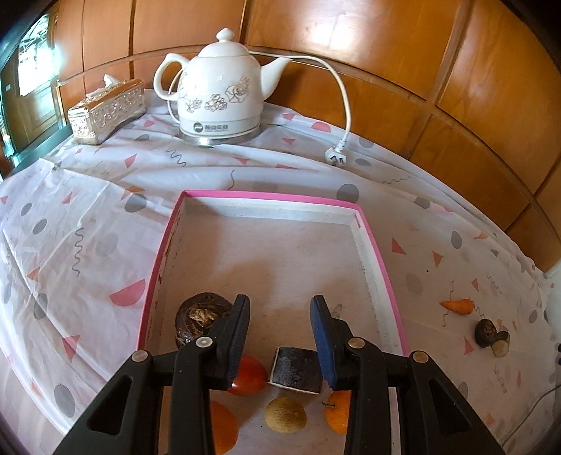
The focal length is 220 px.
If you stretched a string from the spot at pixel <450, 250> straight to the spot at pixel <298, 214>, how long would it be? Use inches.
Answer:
10.5 in.
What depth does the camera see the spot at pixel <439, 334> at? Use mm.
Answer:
173 mm.
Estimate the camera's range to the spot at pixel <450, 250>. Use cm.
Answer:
27.3 cm.
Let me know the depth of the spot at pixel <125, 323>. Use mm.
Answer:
131 mm.
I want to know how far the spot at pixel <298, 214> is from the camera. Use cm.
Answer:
22.9 cm.
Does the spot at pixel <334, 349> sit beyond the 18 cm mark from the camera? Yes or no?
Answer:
No.
